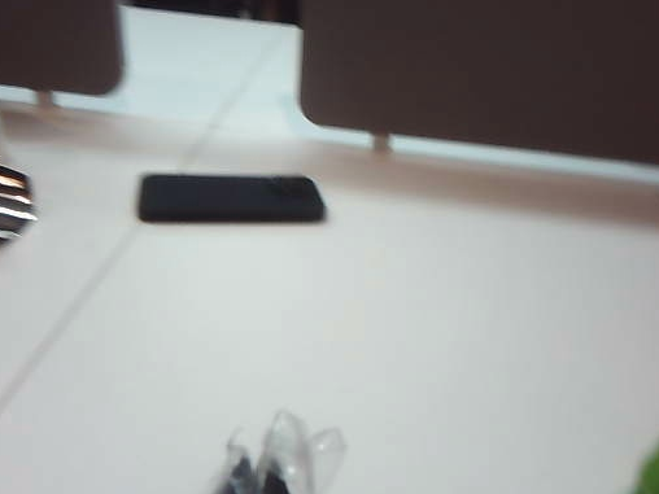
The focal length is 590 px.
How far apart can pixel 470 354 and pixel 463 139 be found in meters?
0.353

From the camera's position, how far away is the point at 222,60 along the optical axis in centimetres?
98.1

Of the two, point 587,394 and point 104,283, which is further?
point 104,283

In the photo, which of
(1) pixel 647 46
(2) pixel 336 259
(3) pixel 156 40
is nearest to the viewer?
(2) pixel 336 259

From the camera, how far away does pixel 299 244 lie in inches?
18.76

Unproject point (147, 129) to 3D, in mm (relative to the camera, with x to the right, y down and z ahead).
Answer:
(-208, -135, 670)

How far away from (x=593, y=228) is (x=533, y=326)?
0.634ft

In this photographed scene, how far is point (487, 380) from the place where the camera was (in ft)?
1.171

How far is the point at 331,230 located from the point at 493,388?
0.203 m

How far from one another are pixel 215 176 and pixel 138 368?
0.825 ft

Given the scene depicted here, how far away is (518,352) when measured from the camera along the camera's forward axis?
385 millimetres

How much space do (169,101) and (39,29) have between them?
0.587ft

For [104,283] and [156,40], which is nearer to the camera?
[104,283]

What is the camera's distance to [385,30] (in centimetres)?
61.4

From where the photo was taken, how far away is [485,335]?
39.7 centimetres

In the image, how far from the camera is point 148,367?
33.4 centimetres

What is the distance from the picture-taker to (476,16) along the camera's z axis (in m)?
0.602

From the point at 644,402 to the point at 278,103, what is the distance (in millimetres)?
592

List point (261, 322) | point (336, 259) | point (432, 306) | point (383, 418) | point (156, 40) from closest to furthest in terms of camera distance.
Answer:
point (383, 418) < point (261, 322) < point (432, 306) < point (336, 259) < point (156, 40)

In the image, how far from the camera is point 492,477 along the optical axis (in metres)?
0.294

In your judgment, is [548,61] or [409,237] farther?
[548,61]

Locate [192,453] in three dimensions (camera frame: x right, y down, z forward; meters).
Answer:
(-0.067, 0.101, 0.287)

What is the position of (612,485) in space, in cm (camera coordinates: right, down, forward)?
(14.1, 11.9, 29.9)
